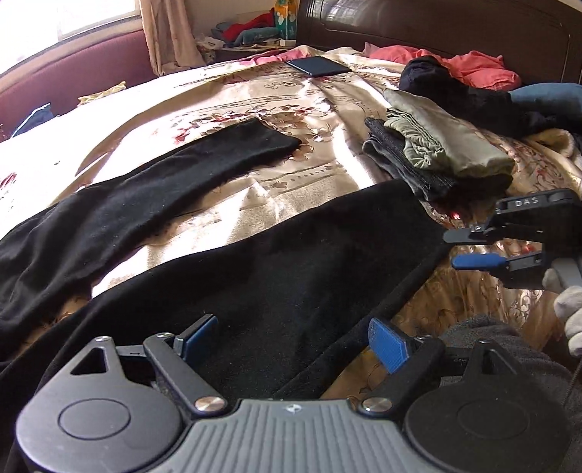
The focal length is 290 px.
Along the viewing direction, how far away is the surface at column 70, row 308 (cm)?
21
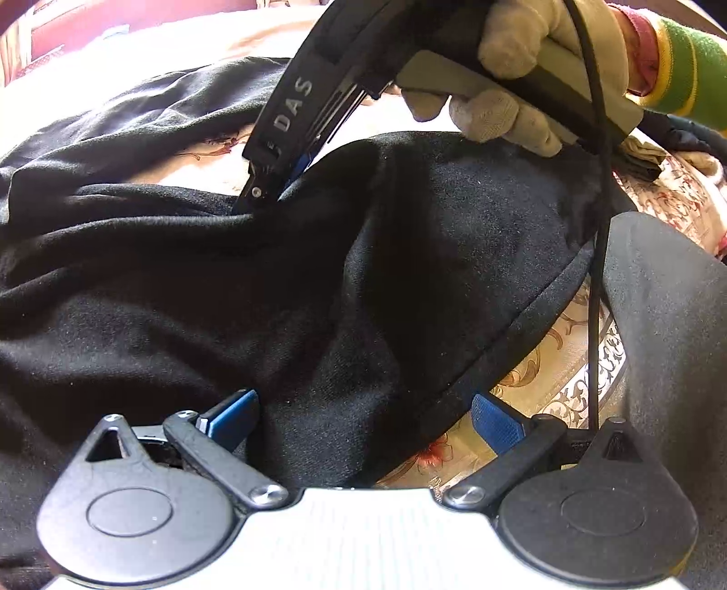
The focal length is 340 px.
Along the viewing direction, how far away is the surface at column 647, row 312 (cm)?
20
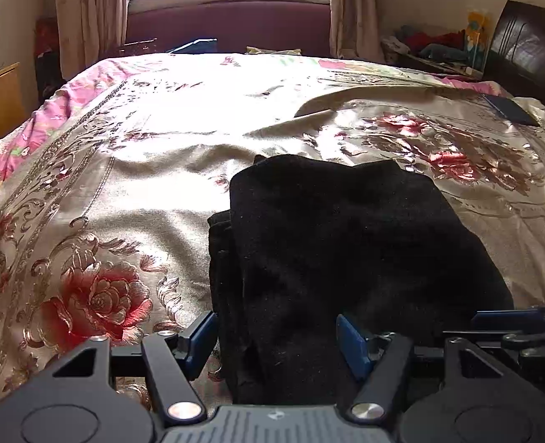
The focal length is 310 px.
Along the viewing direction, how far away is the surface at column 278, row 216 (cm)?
19
